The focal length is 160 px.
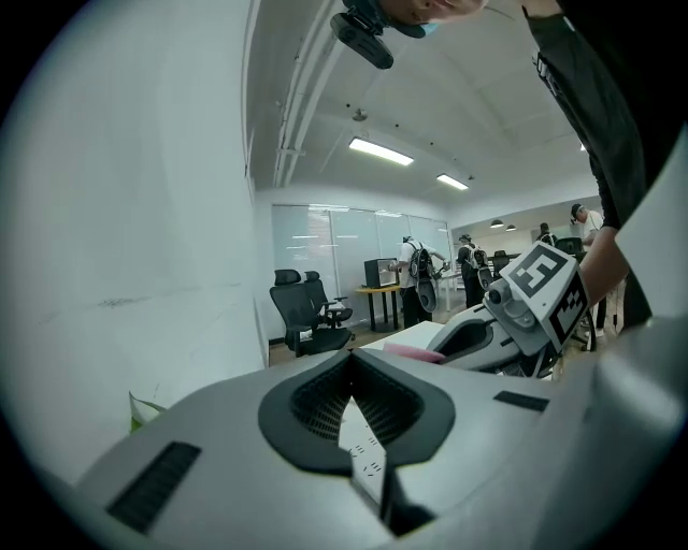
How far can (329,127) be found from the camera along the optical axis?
210.4 centimetres

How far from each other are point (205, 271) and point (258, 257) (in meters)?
2.212

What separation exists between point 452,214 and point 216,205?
634.4 centimetres

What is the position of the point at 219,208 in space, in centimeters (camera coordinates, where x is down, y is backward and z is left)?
(-29.7, -59.9, 57.6)

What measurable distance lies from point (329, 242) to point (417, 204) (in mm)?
3009

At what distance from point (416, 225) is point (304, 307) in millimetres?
3829

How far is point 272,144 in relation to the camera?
2160 mm

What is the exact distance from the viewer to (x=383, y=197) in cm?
366.8

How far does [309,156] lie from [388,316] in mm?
3657

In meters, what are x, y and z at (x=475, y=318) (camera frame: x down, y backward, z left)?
(0.055, -0.164, -0.158)

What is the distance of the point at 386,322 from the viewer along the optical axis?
3.060 metres

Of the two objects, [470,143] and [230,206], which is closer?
[230,206]

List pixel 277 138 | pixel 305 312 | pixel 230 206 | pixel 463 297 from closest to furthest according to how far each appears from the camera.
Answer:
pixel 230 206, pixel 305 312, pixel 277 138, pixel 463 297

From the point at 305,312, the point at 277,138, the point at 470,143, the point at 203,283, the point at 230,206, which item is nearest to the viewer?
the point at 203,283

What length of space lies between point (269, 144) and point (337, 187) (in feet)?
4.993

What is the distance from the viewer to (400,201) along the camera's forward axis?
392.8cm

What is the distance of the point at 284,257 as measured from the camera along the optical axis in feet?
8.720

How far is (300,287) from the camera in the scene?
73.85 inches

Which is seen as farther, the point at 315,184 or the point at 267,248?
the point at 315,184

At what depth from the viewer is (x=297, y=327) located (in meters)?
1.316

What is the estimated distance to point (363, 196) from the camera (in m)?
3.414

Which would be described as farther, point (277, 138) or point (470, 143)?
point (470, 143)

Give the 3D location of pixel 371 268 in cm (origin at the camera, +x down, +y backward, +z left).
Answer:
(-10.4, -274.8, -42.7)
